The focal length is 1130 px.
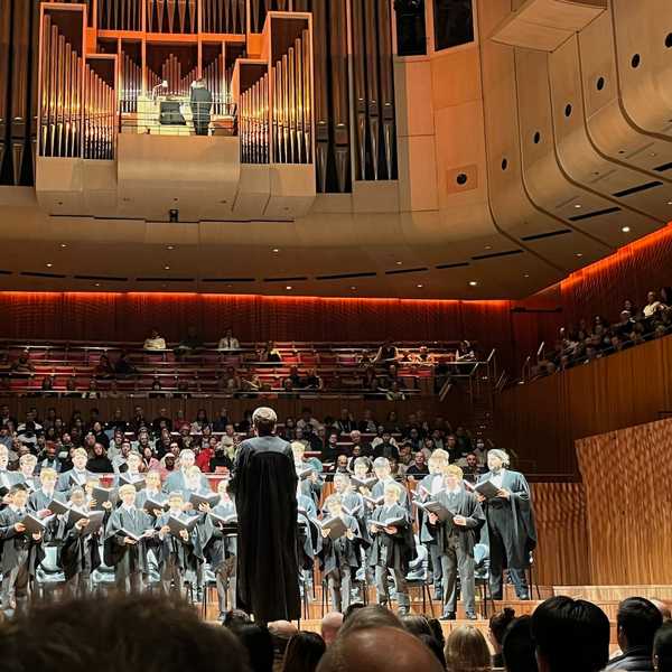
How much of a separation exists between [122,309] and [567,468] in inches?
358

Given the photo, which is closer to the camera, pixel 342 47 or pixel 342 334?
pixel 342 47

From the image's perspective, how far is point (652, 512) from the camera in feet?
44.0

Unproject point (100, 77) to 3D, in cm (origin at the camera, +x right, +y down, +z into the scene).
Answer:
(-343, -376, 1644)

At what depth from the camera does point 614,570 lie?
46.6 feet

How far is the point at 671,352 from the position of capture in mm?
13883

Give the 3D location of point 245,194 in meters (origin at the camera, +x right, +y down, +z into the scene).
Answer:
(-1.28, -2.01, 16.02)

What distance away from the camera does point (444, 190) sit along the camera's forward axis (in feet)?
55.4

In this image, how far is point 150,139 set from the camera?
607 inches

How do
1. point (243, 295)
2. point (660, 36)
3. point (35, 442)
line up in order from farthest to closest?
point (243, 295)
point (35, 442)
point (660, 36)

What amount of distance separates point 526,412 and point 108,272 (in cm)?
742

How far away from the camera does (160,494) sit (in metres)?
9.99

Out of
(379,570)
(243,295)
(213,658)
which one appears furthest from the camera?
(243,295)

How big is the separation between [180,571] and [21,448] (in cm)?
398

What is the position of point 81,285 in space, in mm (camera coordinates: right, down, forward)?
(-4561, -912, 20219)

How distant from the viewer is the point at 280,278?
779 inches

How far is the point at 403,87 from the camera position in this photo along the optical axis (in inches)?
683

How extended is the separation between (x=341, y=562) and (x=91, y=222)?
846cm

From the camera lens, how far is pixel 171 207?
16250 mm

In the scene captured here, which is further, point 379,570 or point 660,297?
point 660,297

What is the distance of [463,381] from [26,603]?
1840 centimetres

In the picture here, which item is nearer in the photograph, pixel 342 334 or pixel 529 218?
pixel 529 218

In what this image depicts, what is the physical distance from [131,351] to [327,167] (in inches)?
203
